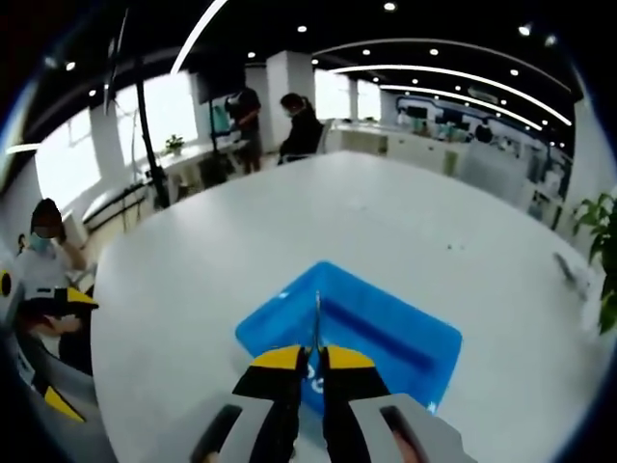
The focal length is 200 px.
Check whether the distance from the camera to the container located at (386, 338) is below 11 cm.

No.

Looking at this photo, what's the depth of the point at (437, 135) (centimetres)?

362.8 cm.

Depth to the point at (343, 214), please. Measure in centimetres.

42.3 cm.

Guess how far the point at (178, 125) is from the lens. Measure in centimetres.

263.9 cm.

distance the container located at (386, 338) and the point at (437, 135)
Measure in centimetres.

523.3 cm.

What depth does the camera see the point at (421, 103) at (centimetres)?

384.8 cm.

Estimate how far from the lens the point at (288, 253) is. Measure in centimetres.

32.6 cm.

